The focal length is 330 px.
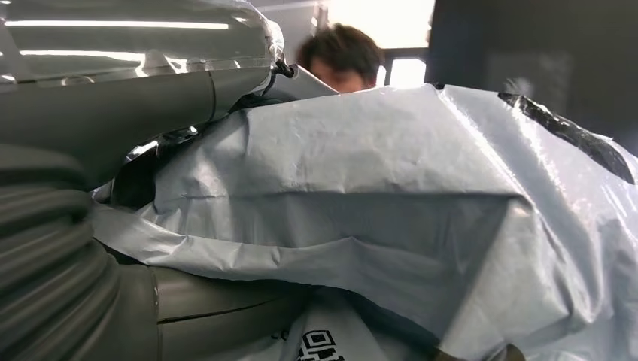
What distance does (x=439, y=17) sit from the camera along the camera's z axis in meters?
0.255

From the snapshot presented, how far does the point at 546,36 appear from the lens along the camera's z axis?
0.222 meters
